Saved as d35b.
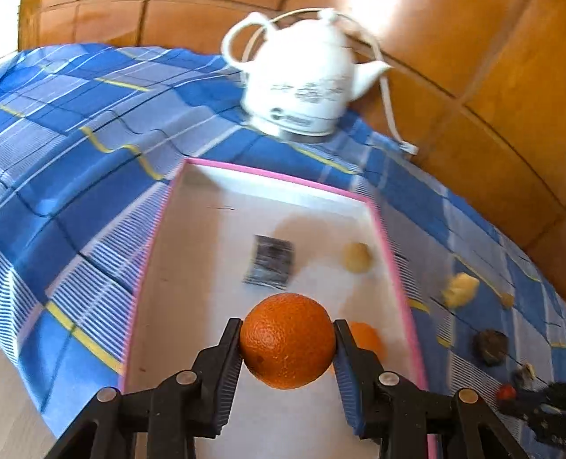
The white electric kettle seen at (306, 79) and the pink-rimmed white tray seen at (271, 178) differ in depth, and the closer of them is the pink-rimmed white tray.
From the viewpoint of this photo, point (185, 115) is 32 cm away.
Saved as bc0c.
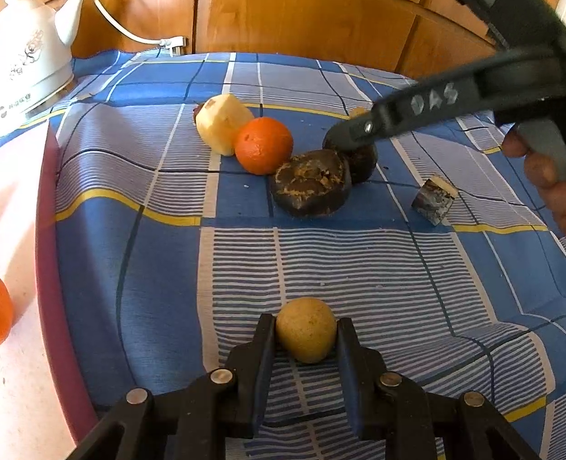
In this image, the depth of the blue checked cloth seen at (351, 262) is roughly 15 cm.
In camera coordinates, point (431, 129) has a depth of 31 cm.
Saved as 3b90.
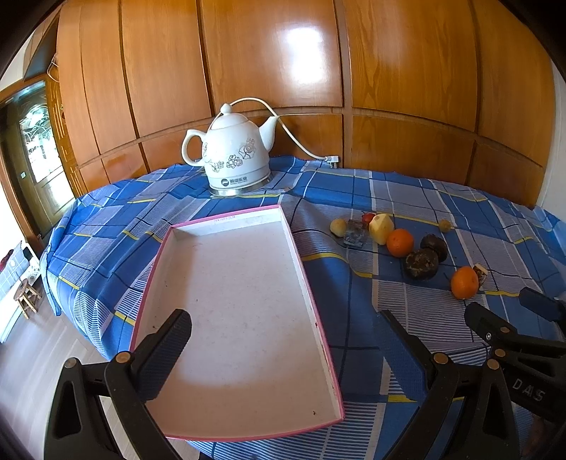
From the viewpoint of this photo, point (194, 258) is 30 cm away.
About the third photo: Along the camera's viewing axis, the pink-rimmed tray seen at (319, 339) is 18 cm out.
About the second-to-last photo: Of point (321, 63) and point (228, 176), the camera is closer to point (228, 176).
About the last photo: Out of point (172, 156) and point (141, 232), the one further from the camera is point (172, 156).
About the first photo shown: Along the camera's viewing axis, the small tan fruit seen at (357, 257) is 22 cm out.
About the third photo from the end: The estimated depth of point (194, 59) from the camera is 51 cm.
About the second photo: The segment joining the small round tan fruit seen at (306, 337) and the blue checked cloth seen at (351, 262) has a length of 6 cm.
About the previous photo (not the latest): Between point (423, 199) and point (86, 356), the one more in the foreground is point (86, 356).
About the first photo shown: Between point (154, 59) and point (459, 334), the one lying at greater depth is point (154, 59).
